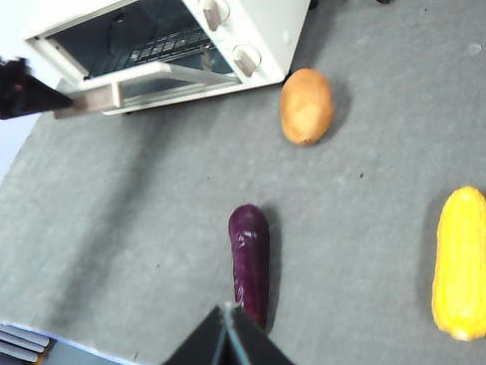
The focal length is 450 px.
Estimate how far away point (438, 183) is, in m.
0.435
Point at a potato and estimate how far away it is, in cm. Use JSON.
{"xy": [306, 106], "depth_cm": 50.2}
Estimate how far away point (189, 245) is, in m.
0.569
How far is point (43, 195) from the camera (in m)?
0.817
